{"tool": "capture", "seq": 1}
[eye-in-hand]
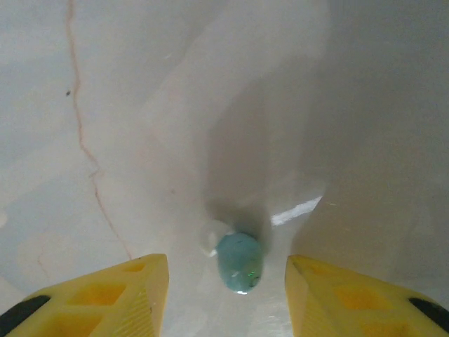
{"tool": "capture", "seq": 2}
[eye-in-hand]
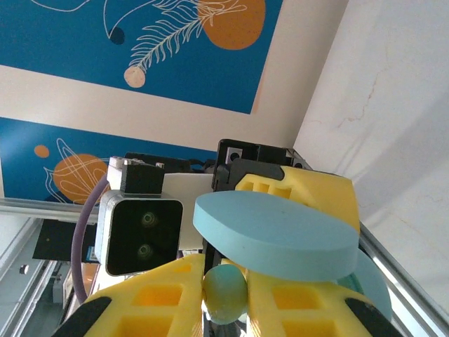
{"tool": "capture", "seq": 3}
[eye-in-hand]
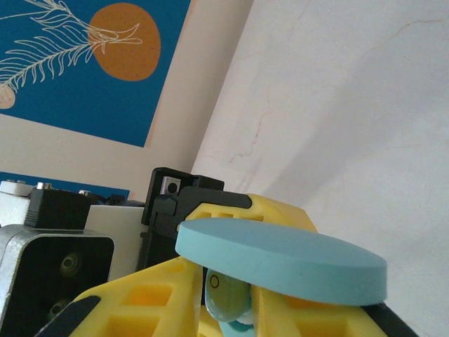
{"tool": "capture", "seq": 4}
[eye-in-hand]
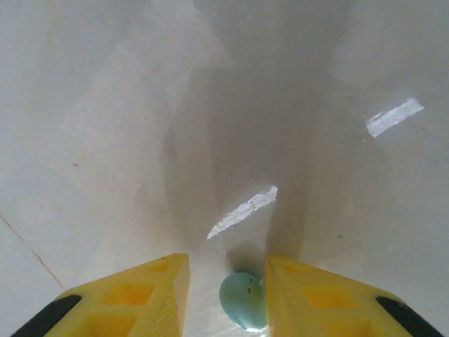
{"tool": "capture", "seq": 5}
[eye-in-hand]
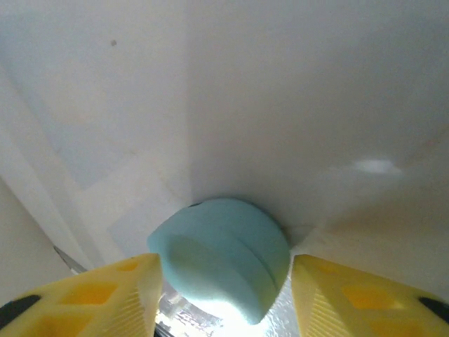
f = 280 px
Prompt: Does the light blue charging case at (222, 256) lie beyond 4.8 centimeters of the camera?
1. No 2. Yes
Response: 2

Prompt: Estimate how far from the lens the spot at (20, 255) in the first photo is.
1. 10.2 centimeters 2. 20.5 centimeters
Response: 2

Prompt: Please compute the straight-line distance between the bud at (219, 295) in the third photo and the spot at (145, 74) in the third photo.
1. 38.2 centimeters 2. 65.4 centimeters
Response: 2

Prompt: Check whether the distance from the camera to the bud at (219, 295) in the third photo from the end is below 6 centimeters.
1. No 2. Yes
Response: 1

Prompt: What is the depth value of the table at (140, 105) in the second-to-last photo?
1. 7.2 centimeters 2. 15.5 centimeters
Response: 1

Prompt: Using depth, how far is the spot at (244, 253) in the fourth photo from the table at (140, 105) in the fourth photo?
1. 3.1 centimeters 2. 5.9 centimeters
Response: 2

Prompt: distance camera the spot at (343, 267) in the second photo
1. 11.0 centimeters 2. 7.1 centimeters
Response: 2

